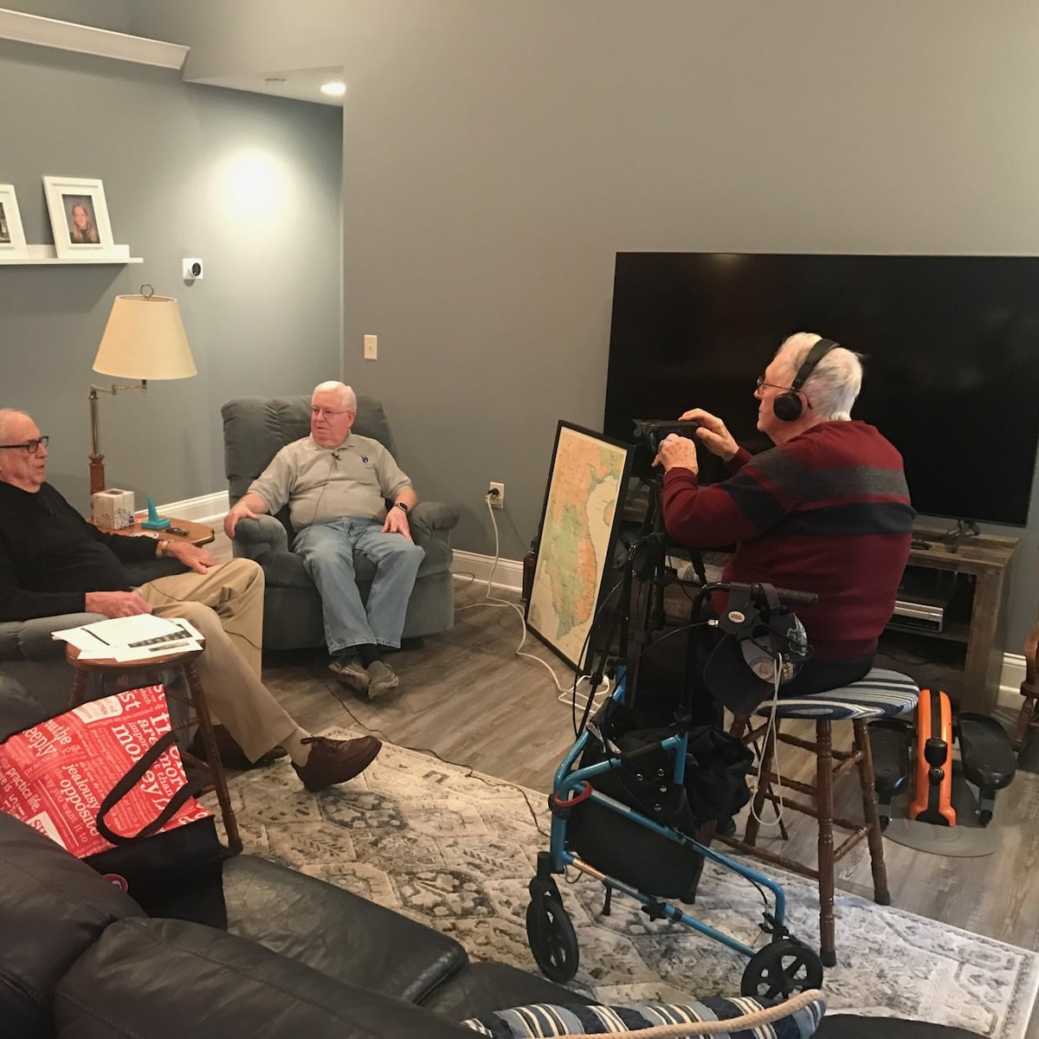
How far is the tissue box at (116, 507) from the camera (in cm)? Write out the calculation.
Edge pixels: (91, 509), (135, 509)
Actual span ≈ 15.4 cm
Span in pixels = 135 - 91 = 44 px
Focal length ≈ 1080 px
Distance from the camera = focal length · actual span / span in pixels = 1080 · 15.4 / 44 = 378.0 cm
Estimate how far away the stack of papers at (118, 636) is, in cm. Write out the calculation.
Edge pixels: (52, 634), (204, 640)
Actual span ≈ 35.7 cm
Span in pixels = √((204 - 52)² + (640 - 634)²) = 152 px
Distance from the camera = focal length · actual span / span in pixels = 1080 · 35.7 / 152 = 253.7 cm
